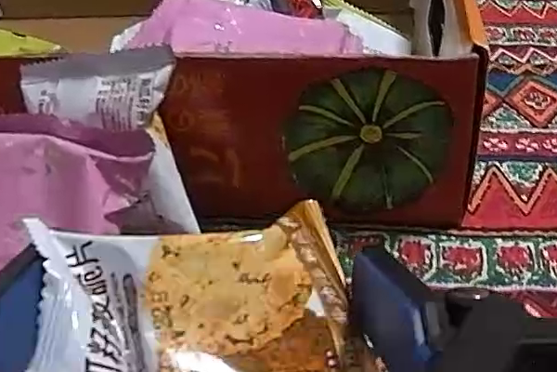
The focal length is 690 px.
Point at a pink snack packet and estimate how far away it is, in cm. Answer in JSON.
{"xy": [192, 25], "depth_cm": 27.3}
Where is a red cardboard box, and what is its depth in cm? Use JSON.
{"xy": [378, 139], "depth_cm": 23.0}
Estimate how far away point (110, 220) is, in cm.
20.2
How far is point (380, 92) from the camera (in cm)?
22.1
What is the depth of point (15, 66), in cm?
24.9
